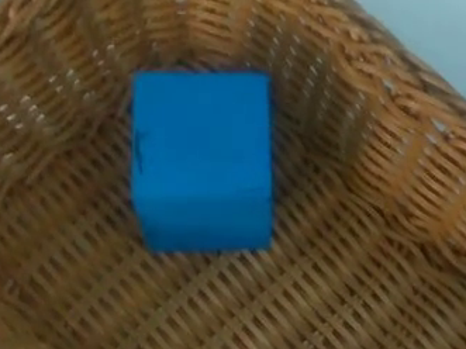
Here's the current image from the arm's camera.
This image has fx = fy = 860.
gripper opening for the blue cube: 5 centimetres
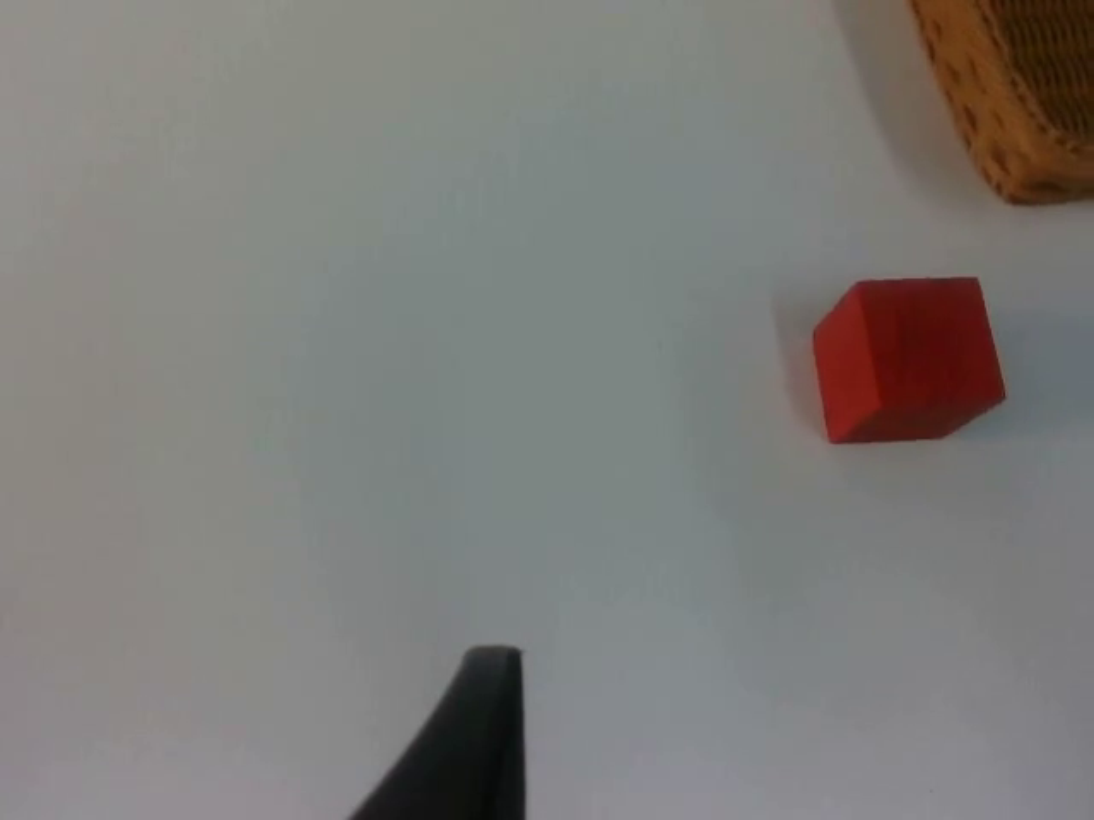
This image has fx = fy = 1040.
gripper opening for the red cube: 7 centimetres
